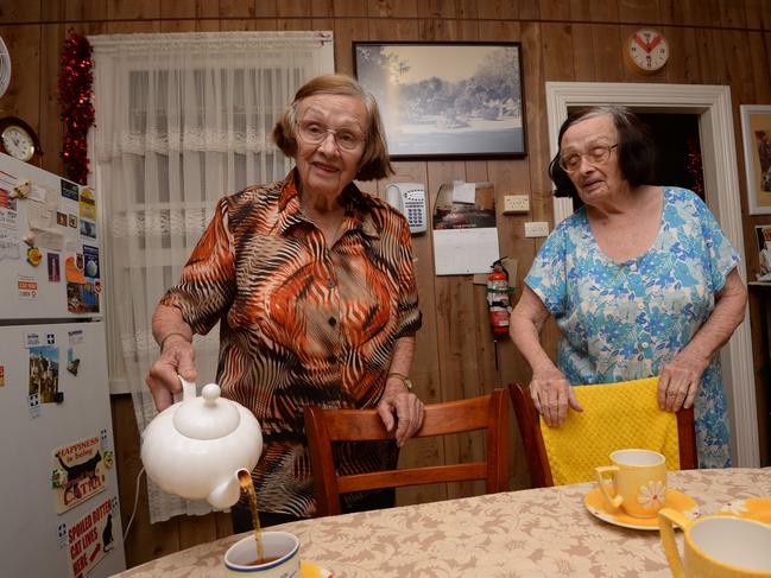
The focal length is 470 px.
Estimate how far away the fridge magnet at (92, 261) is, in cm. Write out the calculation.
Opposite edges: (90, 245), (92, 278)
Real size ≈ 14.0 cm
Size in the image = sqrt((92 - 90)^2 + (278 - 245)^2) = 33 px
Depth = focal length * real size / size in the image = 470 * 14.0 / 33 = 199.4 cm
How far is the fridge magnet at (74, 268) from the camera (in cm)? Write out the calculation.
Opposite edges: (71, 255), (76, 283)
Real size ≈ 11.1 cm
Size in the image = sqrt((76 - 71)^2 + (283 - 255)^2) = 28 px
Depth = focal length * real size / size in the image = 470 * 11.1 / 28 = 186.3 cm
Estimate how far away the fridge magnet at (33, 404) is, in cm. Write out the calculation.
Opposite edges: (34, 392), (35, 419)
Real size ≈ 9.0 cm
Size in the image = sqrt((35 - 34)^2 + (419 - 392)^2) = 27 px
Depth = focal length * real size / size in the image = 470 * 9.0 / 27 = 156.7 cm
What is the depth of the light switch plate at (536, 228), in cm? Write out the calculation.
Opposite edges: (524, 229), (549, 229)
Real size ≈ 13.2 cm
Size in the image = 549 - 524 = 25 px
Depth = focal length * real size / size in the image = 470 * 13.2 / 25 = 248.2 cm
